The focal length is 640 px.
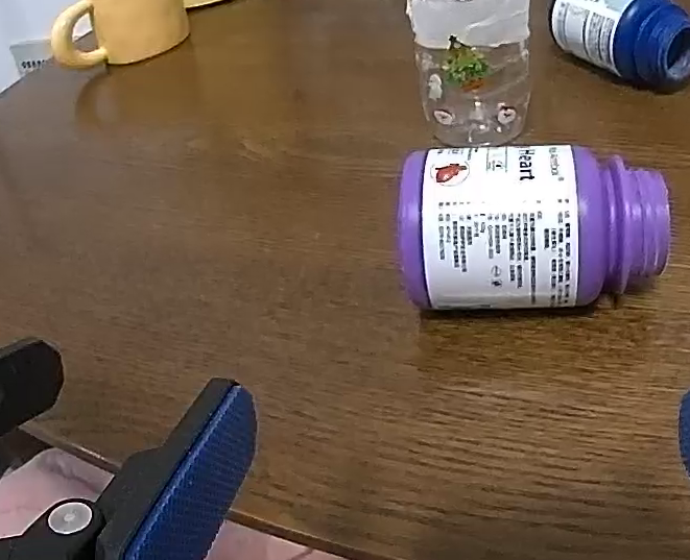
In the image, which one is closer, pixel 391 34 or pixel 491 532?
pixel 491 532

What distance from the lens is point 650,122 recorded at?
1.149ft

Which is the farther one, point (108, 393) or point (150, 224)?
point (150, 224)

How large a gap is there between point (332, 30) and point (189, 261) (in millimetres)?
310

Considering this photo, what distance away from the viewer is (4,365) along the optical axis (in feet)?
0.462

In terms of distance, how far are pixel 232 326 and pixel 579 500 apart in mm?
166

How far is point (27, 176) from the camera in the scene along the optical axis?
0.443m

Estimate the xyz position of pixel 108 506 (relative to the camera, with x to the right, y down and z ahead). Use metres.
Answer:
(-0.035, 0.033, 0.084)

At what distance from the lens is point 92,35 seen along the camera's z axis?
60.5 cm

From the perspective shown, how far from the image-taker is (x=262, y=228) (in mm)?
338

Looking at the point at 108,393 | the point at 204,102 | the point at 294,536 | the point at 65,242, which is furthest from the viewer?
the point at 204,102

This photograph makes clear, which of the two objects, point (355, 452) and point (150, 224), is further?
point (150, 224)

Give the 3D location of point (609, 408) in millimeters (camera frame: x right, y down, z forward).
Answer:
(94, 49, 217)

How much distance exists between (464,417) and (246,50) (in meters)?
0.426

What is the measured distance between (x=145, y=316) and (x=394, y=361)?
12.7 centimetres

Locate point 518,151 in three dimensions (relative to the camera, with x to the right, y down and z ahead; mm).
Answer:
(65, -49, 235)

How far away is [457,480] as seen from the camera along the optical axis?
21.1cm

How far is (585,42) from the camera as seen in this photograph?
0.383 m

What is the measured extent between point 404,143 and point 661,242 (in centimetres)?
19.2

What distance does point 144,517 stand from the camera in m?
0.081

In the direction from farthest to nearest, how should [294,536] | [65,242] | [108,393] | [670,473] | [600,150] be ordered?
[65,242], [600,150], [108,393], [294,536], [670,473]

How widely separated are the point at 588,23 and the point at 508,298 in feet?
0.794

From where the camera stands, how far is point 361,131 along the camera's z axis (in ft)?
1.295
